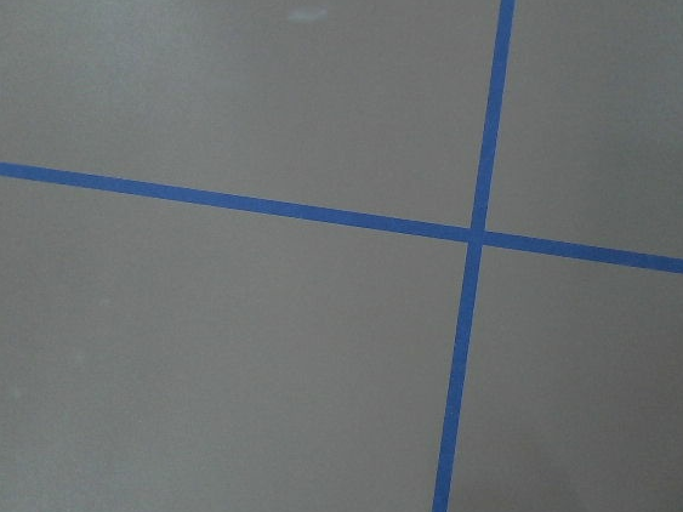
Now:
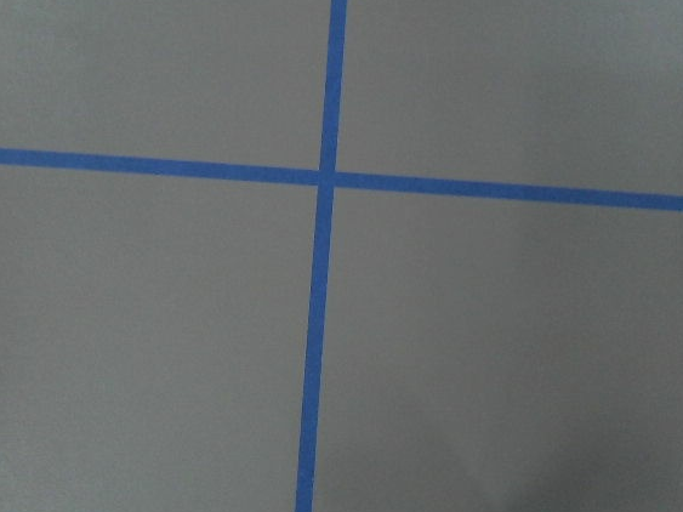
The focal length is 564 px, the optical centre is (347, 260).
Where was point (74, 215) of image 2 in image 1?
[274, 300]
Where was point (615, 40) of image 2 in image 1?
out of view
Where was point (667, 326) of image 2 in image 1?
out of view
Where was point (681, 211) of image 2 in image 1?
out of view
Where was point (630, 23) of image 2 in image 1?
out of view
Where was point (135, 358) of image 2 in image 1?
[314, 421]
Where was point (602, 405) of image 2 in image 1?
out of view
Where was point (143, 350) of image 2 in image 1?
[321, 414]
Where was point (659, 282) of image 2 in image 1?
out of view
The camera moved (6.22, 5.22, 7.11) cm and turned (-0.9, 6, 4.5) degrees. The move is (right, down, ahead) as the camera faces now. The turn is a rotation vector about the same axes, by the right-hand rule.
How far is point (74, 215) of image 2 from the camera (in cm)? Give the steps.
Same point in image 1: (274, 300)
Lens distortion: small
Without the rotation = (274, 300) rotated by (0.9, -6, -4.5) degrees = (216, 300)
Parallax in x = 216 - 74 = 142 px
Pixels from centre = 216 - 347 = -131 px
Depth = (focal length * move right - pixels from centre * move ahead) / parallax = (564 * 6.22 - (-131) * 7.11) / 142 = (3508.08 - (-931.41)) / 142 = 4439.49 / 142 = 31.3 cm
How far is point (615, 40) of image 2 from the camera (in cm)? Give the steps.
Same point in image 1: out of view, so can't triangulate
Depth by eye ~ 34.0 cm
